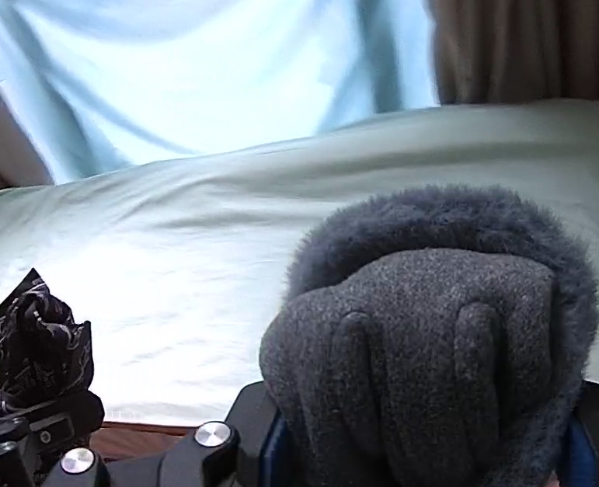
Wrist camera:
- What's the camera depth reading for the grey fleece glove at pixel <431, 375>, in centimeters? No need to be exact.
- The z-distance from the camera to the grey fleece glove at pixel <431, 375> is 8 centimeters.
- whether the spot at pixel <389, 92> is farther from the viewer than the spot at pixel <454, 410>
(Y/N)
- Y
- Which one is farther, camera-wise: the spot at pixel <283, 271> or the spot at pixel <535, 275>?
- Between the spot at pixel <283, 271> and the spot at pixel <535, 275>, the more distant from the lens is the spot at pixel <283, 271>.
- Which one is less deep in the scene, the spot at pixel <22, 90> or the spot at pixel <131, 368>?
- In this photo, of the spot at pixel <22, 90> and the spot at pixel <131, 368>, the one closer to the camera is the spot at pixel <131, 368>.
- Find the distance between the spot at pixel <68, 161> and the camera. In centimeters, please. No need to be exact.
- In this image, the depth of the spot at pixel <68, 161> is roughly 128 centimeters.
